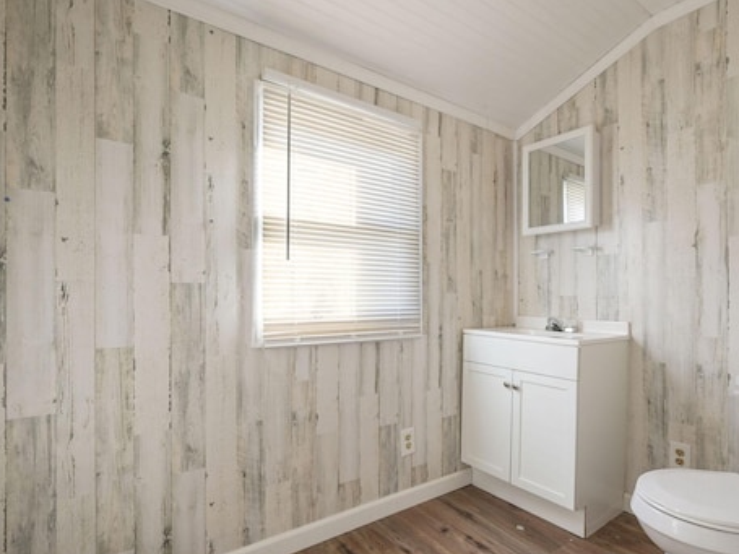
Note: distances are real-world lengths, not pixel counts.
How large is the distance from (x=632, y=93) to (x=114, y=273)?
2500 millimetres

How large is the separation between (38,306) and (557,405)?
204 cm

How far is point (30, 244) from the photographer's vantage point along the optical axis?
1.38 meters

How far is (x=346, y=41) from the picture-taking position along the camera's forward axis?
1.92 metres

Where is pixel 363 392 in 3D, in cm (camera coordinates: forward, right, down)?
(204, -3, 56)

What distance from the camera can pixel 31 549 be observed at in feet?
4.40

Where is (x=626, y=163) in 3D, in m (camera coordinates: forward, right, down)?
(2.17, 1.34, -0.59)

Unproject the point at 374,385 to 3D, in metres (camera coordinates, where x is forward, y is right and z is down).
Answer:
(2.08, 0.03, 0.54)

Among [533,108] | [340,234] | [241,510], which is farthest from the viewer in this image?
[533,108]

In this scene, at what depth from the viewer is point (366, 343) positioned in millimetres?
2067

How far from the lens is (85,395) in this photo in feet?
4.72

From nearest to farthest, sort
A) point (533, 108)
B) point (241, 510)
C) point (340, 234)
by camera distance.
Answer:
point (241, 510), point (340, 234), point (533, 108)

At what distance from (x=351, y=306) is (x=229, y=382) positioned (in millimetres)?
639

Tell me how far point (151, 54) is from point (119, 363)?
3.59 feet

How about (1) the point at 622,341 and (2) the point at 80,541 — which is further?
(1) the point at 622,341

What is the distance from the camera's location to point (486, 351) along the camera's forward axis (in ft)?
7.42

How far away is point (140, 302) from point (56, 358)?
29 centimetres

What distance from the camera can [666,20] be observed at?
2.03m

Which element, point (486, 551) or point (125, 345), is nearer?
point (125, 345)

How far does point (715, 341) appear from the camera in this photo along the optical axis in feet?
6.02

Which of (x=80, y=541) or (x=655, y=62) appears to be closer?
(x=80, y=541)

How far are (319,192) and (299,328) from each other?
0.61 m

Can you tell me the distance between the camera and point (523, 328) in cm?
259
